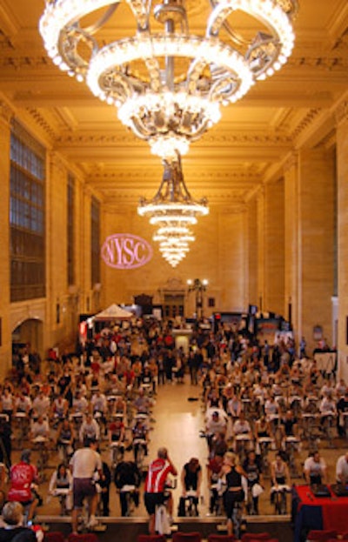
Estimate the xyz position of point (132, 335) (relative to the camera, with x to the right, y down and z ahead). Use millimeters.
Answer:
(-2187, 3407, 29391)

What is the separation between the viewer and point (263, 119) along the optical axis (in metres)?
20.9

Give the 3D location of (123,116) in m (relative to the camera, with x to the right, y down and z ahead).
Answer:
(-0.57, -1.73, 6.19)

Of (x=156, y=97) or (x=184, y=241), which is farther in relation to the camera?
(x=184, y=241)

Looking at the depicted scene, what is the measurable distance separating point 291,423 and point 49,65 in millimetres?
10414

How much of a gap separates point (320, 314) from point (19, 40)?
14658 millimetres

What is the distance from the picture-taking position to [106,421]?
505 inches

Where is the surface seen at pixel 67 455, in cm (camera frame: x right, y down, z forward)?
(-188, 325, 979)

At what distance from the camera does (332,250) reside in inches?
866

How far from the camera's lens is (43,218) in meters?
22.0

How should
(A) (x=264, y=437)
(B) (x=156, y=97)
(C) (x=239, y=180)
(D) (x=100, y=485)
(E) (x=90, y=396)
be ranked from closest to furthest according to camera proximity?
(B) (x=156, y=97)
(D) (x=100, y=485)
(A) (x=264, y=437)
(E) (x=90, y=396)
(C) (x=239, y=180)

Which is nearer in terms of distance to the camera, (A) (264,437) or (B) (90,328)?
(A) (264,437)

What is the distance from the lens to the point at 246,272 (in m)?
38.1

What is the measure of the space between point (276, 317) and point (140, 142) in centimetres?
920

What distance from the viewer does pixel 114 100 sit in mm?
6363

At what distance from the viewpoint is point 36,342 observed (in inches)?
859

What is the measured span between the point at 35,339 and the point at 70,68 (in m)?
17.4

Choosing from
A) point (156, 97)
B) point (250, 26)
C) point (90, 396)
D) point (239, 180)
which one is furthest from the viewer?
point (239, 180)

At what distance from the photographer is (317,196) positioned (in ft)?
72.5

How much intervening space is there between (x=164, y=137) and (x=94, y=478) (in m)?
4.53

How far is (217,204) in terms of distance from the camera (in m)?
39.9

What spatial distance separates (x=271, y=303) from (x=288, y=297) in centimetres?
645
